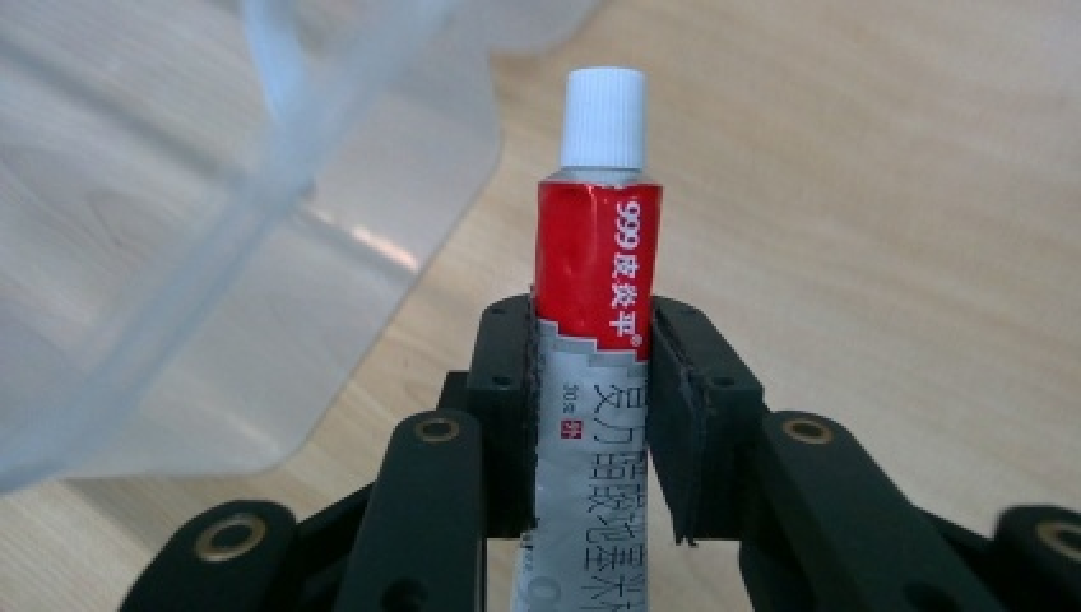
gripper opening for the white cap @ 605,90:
13 mm
